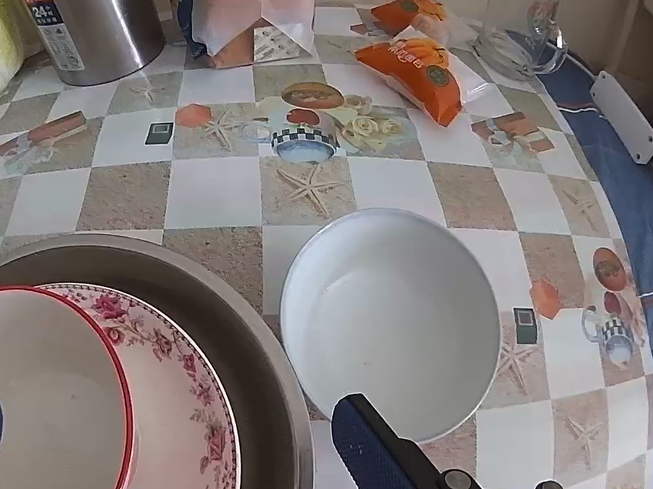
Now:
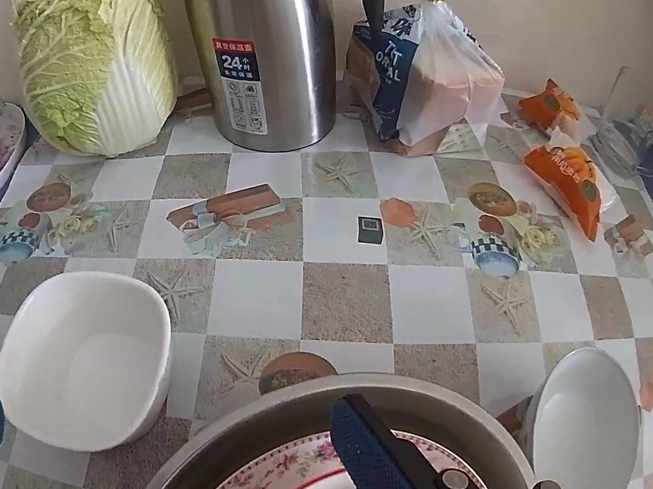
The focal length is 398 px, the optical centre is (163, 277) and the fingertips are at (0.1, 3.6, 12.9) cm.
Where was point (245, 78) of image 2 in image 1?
[52, 23]
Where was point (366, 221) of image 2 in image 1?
[157, 126]
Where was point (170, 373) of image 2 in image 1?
out of view
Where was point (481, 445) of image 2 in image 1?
[202, 299]
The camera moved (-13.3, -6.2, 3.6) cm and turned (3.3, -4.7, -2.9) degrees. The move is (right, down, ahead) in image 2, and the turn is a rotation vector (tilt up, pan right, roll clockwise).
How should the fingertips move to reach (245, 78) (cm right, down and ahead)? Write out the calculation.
Same point in image 1: (52, 23)
Lens distortion: too large to triangulate
Depth by eye ≈ 29.1 cm
Right of the camera ≈ 6.7 cm
Down from the camera ≈ -16.3 cm
Offset = (right, down, depth) - fingertips = (6.7, -16.3, 29.1) - (0.1, 3.6, 12.9) = (6.6, -19.9, 16.2) cm
Would the fingertips close on that exact spot? no
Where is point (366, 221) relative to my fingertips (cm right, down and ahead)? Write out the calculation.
Same point in image 1: (157, 126)
Lens distortion: too large to triangulate
Depth by eye ≈ 28.3 cm
Right of the camera ≈ 16.0 cm
Down from the camera ≈ -4.4 cm
Offset = (right, down, depth) - fingertips = (16.0, -4.4, 28.3) - (0.1, 3.6, 12.9) = (15.9, -8.0, 15.4) cm
Would the fingertips close on that exact spot? no
